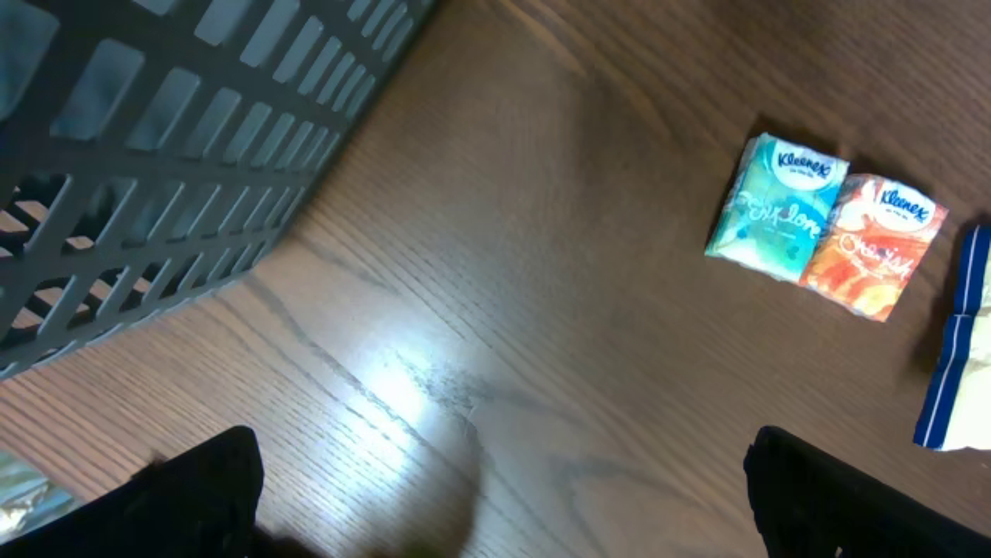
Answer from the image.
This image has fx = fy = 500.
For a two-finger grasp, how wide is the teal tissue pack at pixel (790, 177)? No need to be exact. around 5 cm
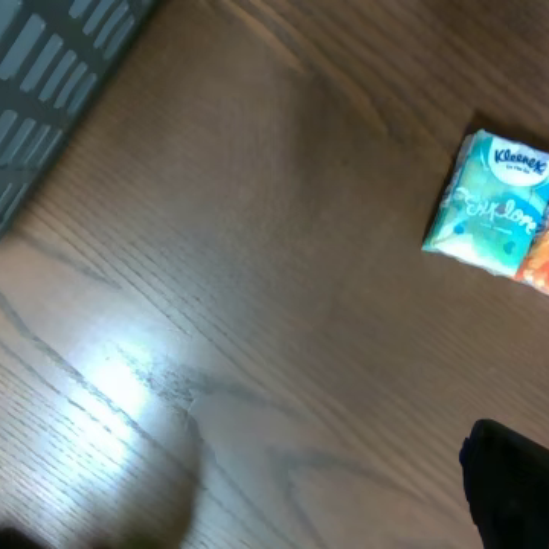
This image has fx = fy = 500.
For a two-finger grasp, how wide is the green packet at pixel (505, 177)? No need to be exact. around 5 cm
